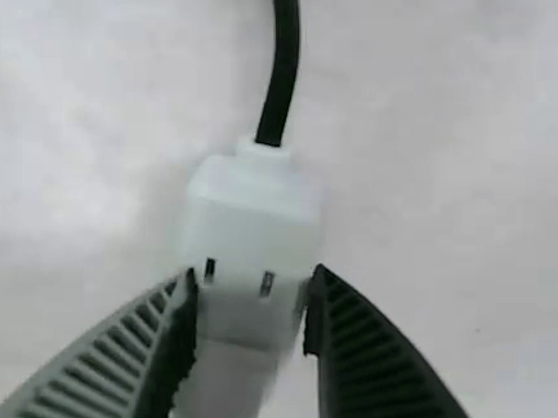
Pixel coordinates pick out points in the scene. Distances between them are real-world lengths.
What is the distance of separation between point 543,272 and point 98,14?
4.39 inches

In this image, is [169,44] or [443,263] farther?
[443,263]

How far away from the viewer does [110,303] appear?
129mm

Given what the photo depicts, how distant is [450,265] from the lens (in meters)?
0.135

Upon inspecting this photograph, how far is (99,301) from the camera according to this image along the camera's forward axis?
0.421 feet

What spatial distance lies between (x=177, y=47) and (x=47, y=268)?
0.188ft

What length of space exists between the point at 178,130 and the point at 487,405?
0.124 metres

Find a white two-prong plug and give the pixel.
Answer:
(248, 216)

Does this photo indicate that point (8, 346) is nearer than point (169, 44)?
No

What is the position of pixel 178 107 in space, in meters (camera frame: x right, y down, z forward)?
(-0.018, -0.018, 0.101)

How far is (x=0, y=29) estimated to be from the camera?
87 mm

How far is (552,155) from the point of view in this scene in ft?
0.395

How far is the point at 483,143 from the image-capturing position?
11.6 cm

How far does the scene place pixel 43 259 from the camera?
118 mm

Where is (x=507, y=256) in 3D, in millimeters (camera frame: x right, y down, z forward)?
(50, 10, 136)

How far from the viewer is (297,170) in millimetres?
114

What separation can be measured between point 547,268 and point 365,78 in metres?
0.069
